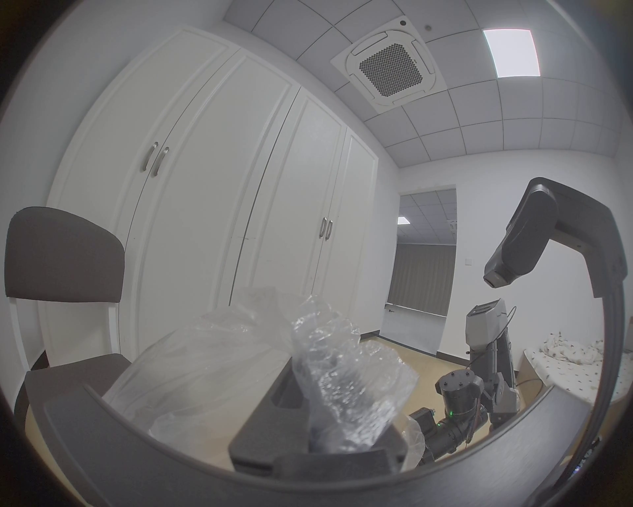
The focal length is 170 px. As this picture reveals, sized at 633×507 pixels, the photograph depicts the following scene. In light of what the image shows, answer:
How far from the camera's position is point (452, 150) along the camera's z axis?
74.58 inches

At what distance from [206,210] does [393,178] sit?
2.910 m

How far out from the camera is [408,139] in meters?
2.043

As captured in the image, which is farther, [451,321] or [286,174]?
[451,321]

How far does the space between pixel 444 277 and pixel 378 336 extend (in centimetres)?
425.8

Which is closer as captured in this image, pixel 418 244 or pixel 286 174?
pixel 286 174

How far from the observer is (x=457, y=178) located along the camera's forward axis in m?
1.943

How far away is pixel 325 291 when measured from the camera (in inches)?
36.58

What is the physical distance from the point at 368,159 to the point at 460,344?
232.8cm

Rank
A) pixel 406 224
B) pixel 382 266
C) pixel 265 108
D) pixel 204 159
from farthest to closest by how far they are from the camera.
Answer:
1. pixel 406 224
2. pixel 382 266
3. pixel 265 108
4. pixel 204 159

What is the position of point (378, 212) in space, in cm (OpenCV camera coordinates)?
(88.8, -59.4, 230.1)

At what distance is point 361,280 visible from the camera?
6.890 feet

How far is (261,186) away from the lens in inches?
25.83

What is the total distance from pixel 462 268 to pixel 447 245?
4458 millimetres

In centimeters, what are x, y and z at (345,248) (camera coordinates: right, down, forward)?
(17.1, -3.2, 100.6)

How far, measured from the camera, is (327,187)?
2.924 ft

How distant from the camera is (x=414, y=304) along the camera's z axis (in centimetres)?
458.3

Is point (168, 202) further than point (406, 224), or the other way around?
point (406, 224)

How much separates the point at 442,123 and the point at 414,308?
184.73 inches

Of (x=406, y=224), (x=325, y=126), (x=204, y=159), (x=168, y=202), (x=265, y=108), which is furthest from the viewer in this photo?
(x=406, y=224)

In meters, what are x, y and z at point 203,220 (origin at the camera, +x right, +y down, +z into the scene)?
(-0.392, -0.117, 0.526)

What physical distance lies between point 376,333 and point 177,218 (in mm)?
2821

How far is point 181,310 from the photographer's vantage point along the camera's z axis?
1.593ft
